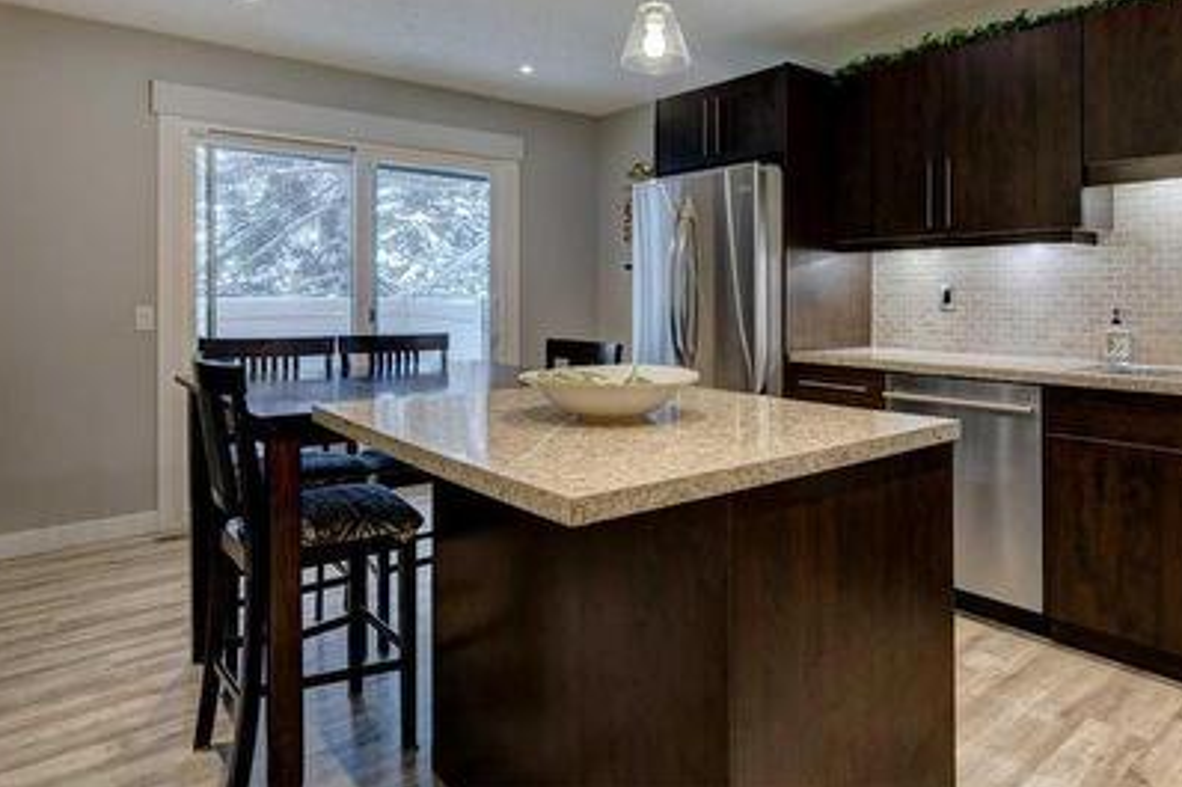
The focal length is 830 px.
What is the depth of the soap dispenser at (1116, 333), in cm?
313.3
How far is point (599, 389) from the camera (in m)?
1.709
